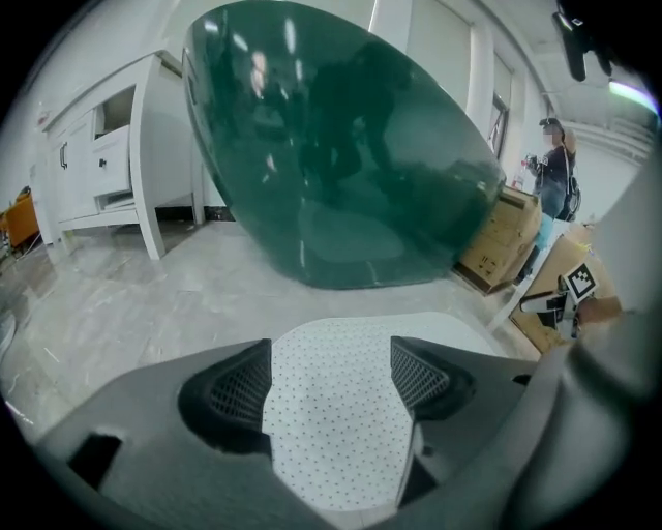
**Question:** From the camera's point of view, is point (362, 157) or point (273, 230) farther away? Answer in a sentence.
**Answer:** Point (273, 230) sits farther back.

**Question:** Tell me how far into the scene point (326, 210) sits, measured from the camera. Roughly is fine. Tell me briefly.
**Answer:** About 11 inches.

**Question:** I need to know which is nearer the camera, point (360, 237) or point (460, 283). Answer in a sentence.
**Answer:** Point (360, 237) is nearer.

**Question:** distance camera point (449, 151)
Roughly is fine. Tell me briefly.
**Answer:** 10 inches.

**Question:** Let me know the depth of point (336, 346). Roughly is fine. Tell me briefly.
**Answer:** 13 inches or so.

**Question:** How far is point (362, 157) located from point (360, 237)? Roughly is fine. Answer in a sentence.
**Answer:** My estimate is 7 inches.

